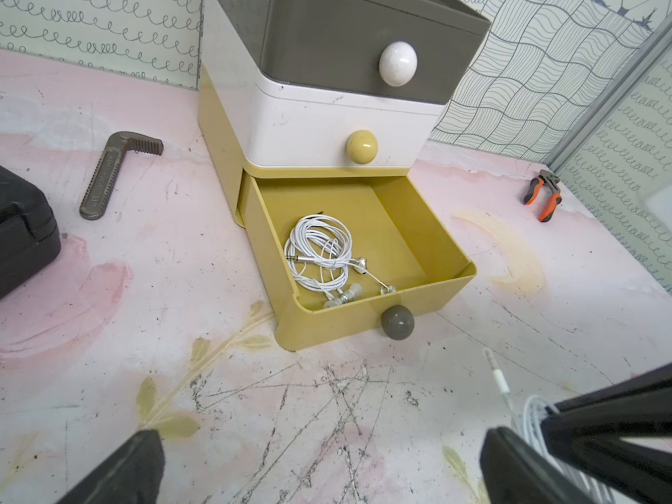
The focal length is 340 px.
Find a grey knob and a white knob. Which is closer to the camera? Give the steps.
Grey knob: pixel (397, 317), depth ≈ 29.0 cm
White knob: pixel (397, 61), depth ≈ 25.3 cm
Depths: 25.3 < 29.0
Closer to the camera: white knob
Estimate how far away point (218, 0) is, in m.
0.315
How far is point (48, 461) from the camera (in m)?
0.191
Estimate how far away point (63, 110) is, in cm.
37.5
